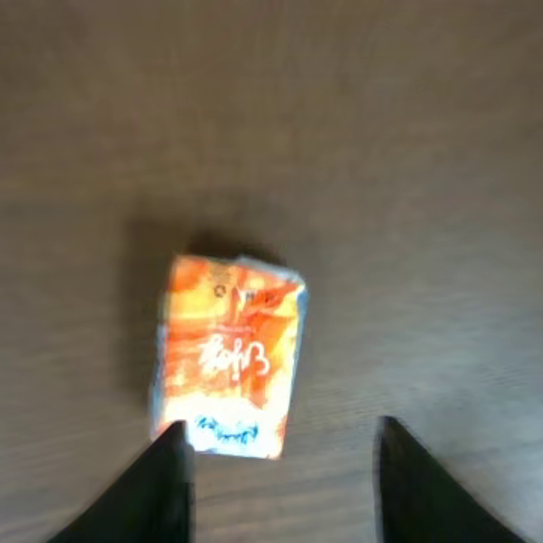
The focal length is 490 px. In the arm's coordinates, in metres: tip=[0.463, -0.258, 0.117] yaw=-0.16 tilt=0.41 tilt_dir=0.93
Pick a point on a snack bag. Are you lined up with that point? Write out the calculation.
Snack bag: at (234, 306)
Spot straight below the gripper: (237, 337)
Offset right in the picture ~ -0.001 m
Offset up in the picture ~ 0.011 m
Picture right, in the arm's axes = (cos(yaw), sin(yaw)) = (cos(-0.16), sin(-0.16)) = (0.987, -0.159)
Picture up, in the arm's axes = (-sin(yaw), cos(yaw)) = (0.159, 0.987)
Move = offset right * picture right + offset up * picture up = -0.001 * (0.987, -0.159) + 0.011 * (0.159, 0.987) = (0.001, 0.011) m
Target = tip + move = (0.463, -0.258) + (0.001, 0.011) = (0.464, -0.247) m
Length of the move = sqrt(0.001**2 + 0.011**2) = 0.011 m
Lined up (within 0.02 m)? 0.011 < 0.02, so yes
